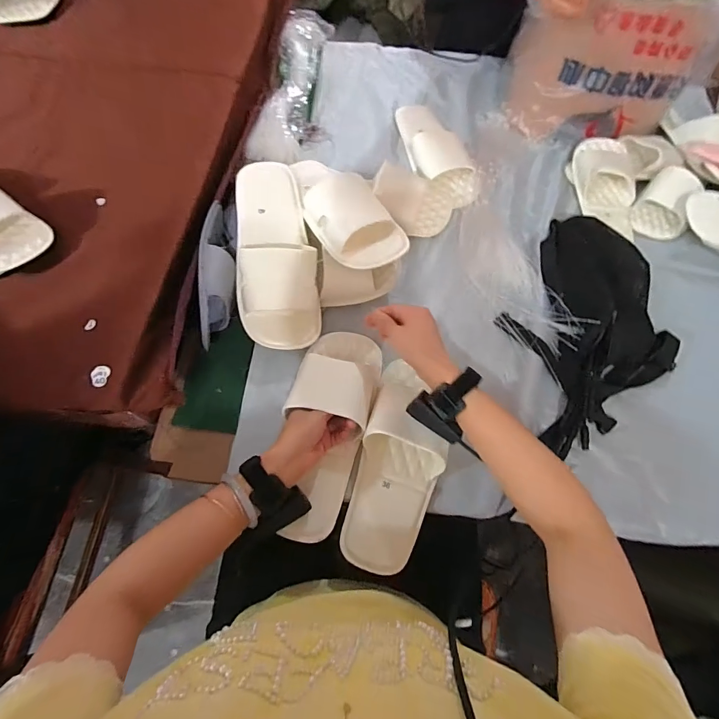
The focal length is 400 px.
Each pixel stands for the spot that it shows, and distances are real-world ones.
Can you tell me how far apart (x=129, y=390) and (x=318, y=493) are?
257 mm

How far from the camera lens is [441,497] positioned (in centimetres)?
50.9

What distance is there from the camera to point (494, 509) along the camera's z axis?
50.4cm

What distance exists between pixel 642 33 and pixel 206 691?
0.978 m

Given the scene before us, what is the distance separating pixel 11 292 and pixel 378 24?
219.0 centimetres

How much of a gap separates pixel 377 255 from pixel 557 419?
0.341m

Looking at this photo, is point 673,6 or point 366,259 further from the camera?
point 673,6

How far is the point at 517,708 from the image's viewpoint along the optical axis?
0.241m

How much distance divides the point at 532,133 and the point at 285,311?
626 mm

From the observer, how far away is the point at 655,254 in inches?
26.96

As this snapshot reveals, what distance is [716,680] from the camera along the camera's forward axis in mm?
659

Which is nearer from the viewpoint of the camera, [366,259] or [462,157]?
[366,259]

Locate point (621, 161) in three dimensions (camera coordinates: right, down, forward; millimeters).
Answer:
(467, -352, 706)

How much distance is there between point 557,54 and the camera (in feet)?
2.240

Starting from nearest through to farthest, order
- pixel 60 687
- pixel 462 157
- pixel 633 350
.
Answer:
pixel 60 687 → pixel 633 350 → pixel 462 157

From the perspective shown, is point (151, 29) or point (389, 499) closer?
point (389, 499)

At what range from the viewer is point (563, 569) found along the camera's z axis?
13.86 inches

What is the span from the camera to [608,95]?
69.6 cm

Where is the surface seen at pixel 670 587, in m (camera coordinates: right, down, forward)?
(0.581, 0.427, 0.742)

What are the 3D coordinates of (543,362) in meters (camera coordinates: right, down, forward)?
(0.265, 0.004, 0.571)

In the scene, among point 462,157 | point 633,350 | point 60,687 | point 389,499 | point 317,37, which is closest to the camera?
point 60,687

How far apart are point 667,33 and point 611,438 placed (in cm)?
64.8

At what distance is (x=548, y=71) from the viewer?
706 millimetres
